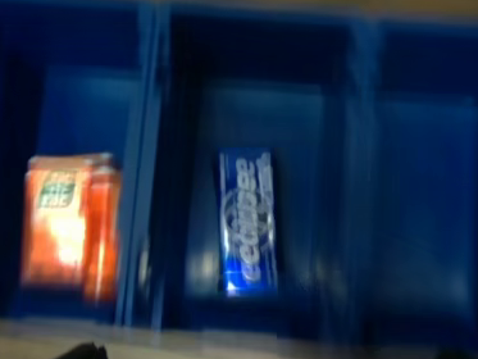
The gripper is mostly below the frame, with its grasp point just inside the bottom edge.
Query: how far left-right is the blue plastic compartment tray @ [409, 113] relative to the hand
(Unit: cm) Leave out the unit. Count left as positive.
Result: -8.4
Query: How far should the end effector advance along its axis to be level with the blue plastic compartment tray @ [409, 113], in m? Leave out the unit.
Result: 0.201
